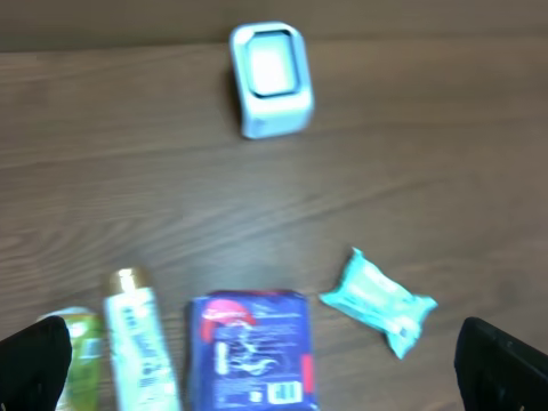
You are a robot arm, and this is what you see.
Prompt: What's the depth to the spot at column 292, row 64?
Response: 47.4cm.

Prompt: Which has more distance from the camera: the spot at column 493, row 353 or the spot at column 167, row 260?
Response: The spot at column 167, row 260.

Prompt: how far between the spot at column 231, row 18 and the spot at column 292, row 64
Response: 12.8cm.

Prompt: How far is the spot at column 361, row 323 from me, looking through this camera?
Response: 47.2cm.

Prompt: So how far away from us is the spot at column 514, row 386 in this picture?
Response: 7.5cm.

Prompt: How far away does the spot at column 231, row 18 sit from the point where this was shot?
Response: 52.0cm.

